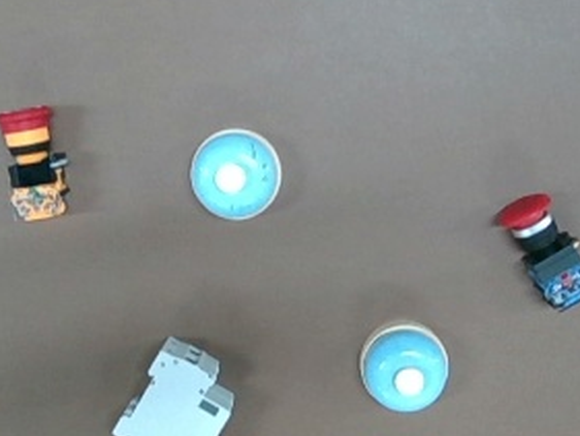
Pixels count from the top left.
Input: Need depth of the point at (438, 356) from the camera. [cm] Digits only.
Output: 57
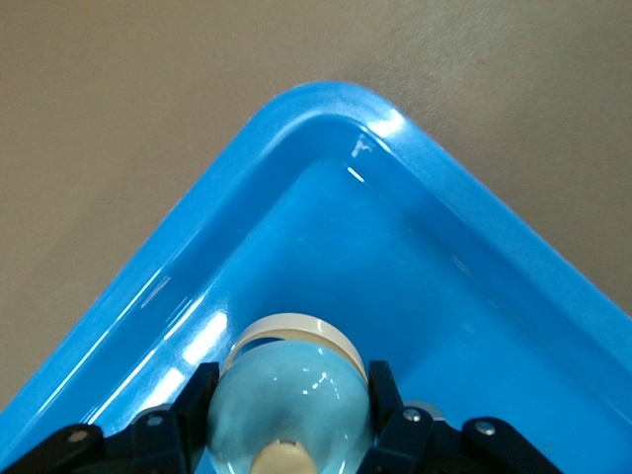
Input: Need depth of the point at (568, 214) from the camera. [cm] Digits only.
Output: 17
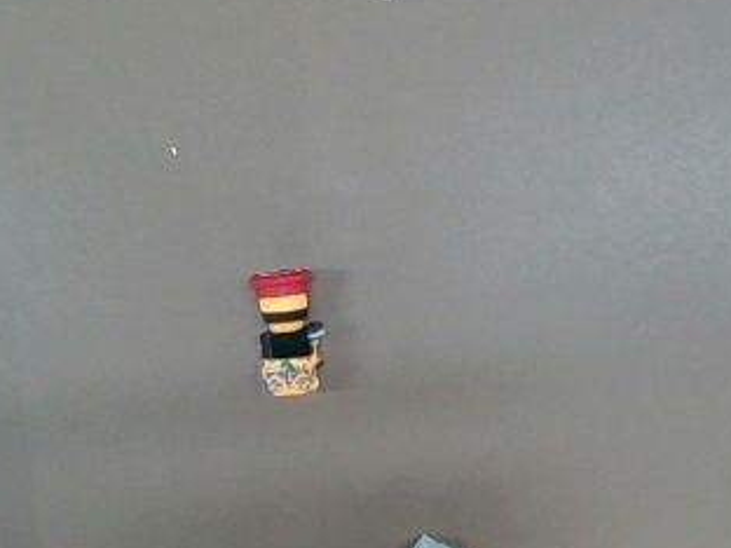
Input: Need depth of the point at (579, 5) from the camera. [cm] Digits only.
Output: 57
